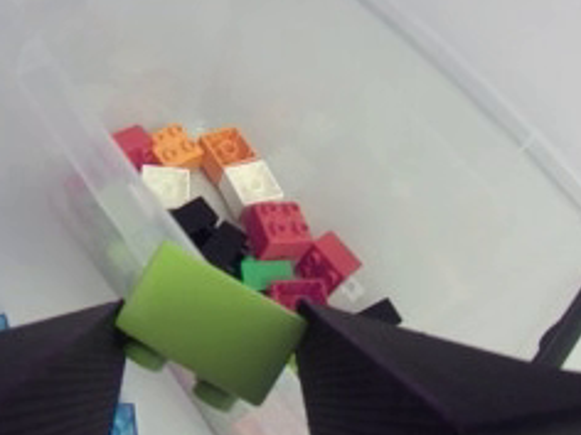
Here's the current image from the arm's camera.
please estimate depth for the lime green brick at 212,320 9.9 cm
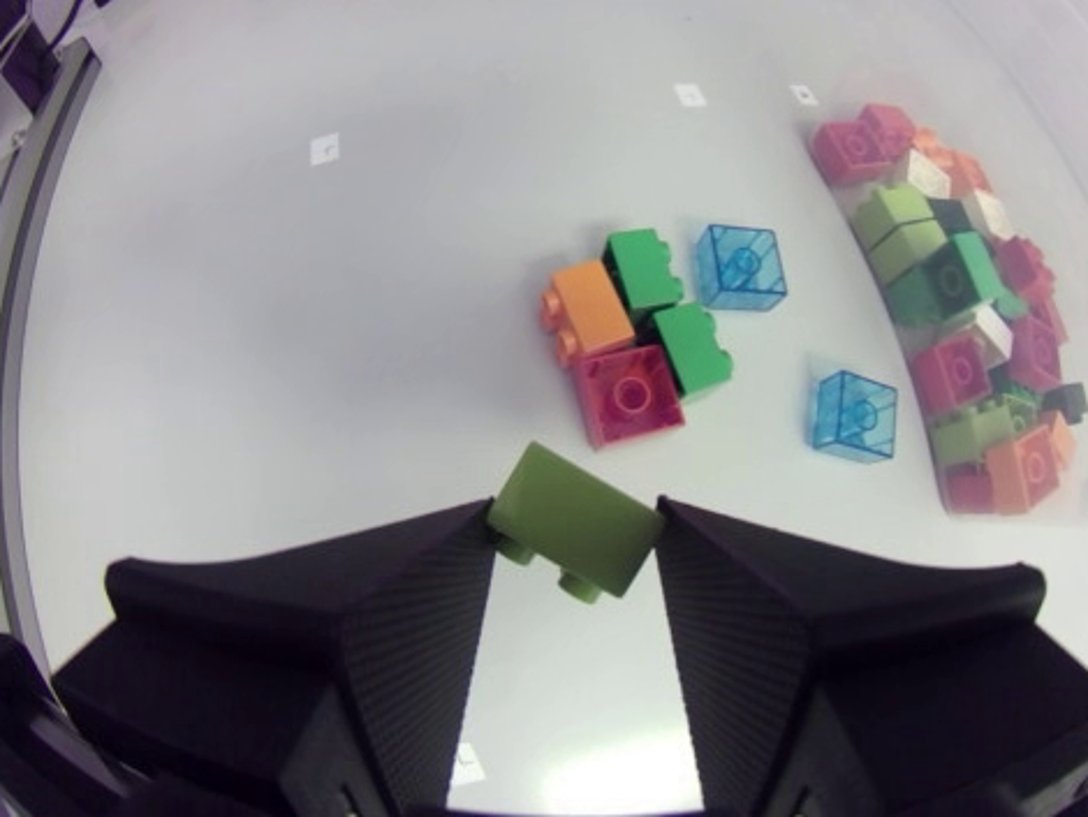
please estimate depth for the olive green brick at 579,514 9.9 cm
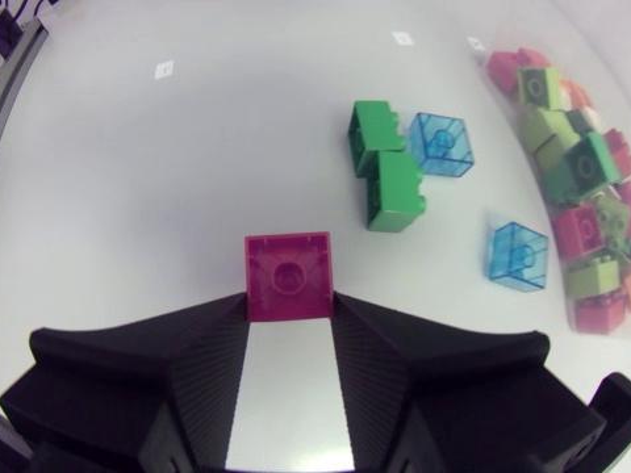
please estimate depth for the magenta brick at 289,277 10.5 cm
